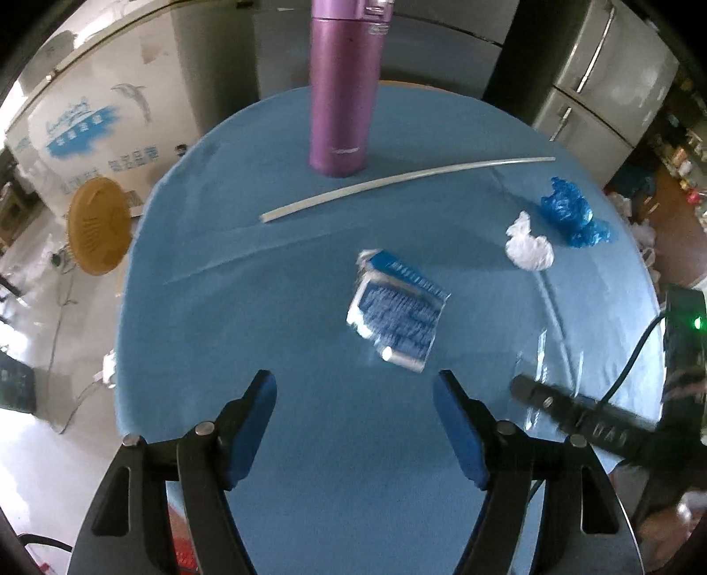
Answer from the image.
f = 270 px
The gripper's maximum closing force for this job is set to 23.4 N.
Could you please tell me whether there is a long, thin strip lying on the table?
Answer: Yes, there is.
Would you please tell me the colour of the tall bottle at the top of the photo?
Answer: The tall bottle is purple.
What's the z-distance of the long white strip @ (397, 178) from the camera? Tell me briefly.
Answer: In this image, the depth of the long white strip @ (397, 178) is roughly 27.8 centimetres.
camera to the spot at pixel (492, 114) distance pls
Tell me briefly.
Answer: From the viewpoint of this photo, the spot at pixel (492, 114) is 42.8 centimetres away.
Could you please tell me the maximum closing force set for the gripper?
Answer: 23.4 N
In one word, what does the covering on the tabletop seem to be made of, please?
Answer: Fabric
